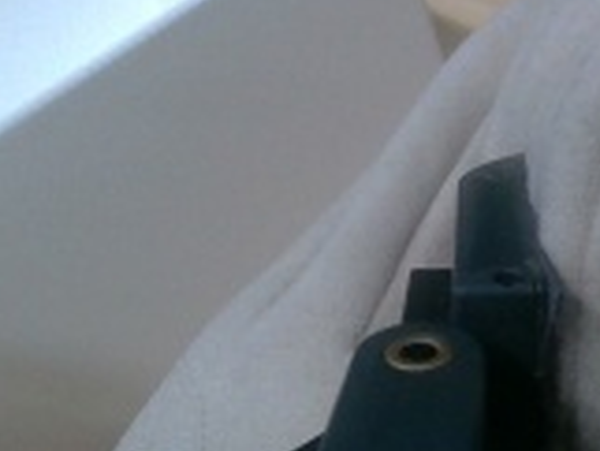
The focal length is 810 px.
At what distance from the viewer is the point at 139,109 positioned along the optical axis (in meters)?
0.26

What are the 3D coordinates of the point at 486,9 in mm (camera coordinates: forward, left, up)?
(438, -103, 121)

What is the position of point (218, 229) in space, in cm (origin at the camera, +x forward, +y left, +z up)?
(29.8, 2.7, -0.1)

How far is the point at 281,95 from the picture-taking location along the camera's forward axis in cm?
28.6

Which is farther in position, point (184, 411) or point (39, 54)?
point (39, 54)

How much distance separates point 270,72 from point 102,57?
55 mm

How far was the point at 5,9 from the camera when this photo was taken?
0.44 m

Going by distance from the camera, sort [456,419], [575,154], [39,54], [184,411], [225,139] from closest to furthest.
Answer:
[456,419] < [575,154] < [184,411] < [225,139] < [39,54]

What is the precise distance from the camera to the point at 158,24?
0.25m

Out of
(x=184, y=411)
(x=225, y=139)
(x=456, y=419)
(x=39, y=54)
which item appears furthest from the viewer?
(x=39, y=54)

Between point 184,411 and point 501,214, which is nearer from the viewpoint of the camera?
point 501,214

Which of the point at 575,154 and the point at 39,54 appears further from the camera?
the point at 39,54

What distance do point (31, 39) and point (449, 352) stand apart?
1.379ft

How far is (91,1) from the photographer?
18.00 inches

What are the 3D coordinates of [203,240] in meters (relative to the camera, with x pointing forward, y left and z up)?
(0.297, 0.032, -0.005)

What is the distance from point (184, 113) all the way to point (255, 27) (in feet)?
0.12

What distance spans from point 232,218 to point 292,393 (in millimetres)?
172

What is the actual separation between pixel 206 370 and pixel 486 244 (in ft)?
0.26

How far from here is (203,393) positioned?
14.6 cm

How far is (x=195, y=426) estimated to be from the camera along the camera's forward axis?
0.14m

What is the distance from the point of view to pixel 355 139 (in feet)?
1.03

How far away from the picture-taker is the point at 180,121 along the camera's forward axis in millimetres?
270
